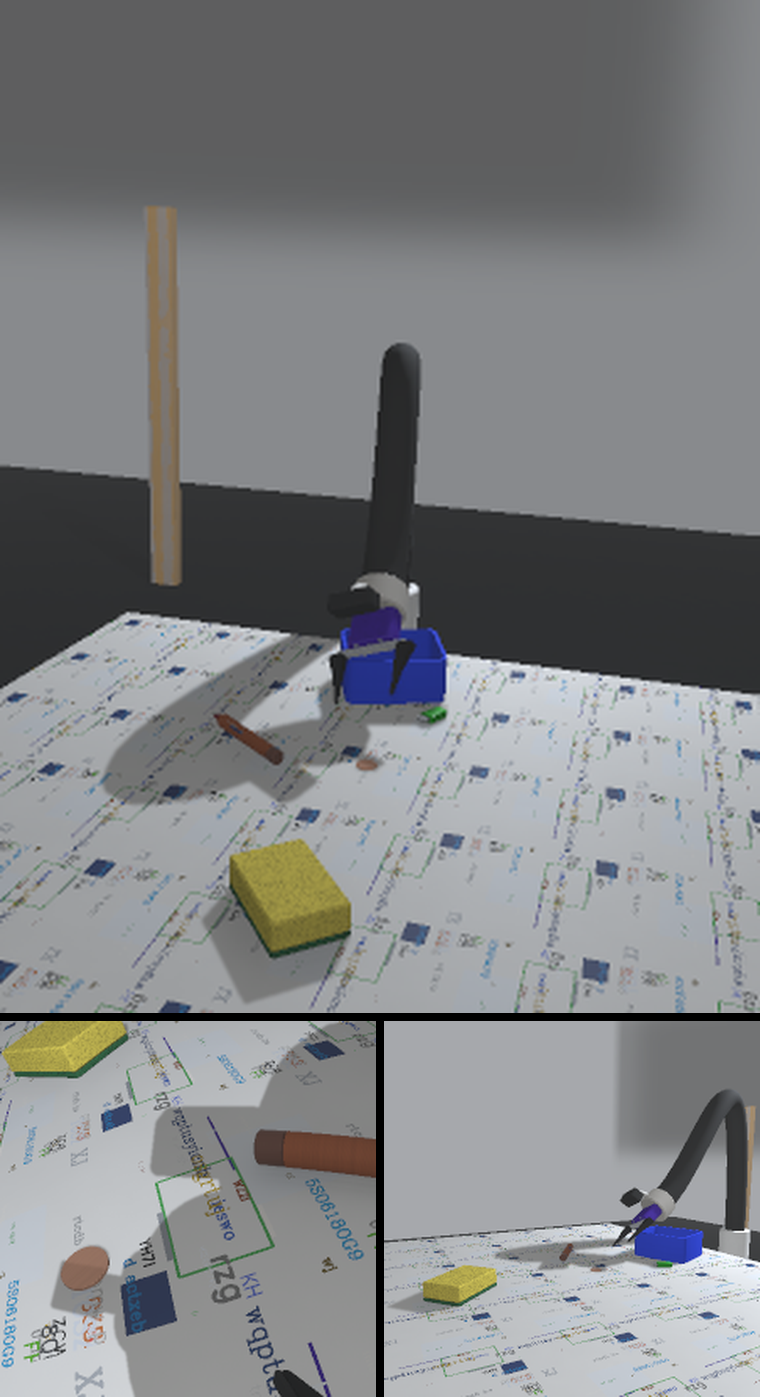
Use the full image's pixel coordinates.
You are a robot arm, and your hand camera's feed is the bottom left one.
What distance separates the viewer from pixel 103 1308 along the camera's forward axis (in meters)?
0.170

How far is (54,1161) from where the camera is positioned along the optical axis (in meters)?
0.261

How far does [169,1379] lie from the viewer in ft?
0.461

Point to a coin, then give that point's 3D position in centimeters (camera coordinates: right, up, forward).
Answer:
(85, 1267), at (-4.7, -2.7, 18.6)

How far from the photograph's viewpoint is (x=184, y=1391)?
136mm

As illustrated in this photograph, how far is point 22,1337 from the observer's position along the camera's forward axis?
6.67 inches

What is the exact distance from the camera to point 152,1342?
153 mm

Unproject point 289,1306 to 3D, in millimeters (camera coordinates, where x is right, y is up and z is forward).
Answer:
(38, -35, 149)

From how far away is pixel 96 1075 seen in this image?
0.338 m

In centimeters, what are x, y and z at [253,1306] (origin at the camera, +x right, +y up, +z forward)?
(2.5, -3.6, 15.3)

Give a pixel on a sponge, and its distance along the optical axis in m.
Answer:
(66,1045), 0.326 m

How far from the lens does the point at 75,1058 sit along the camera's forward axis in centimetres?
33.6
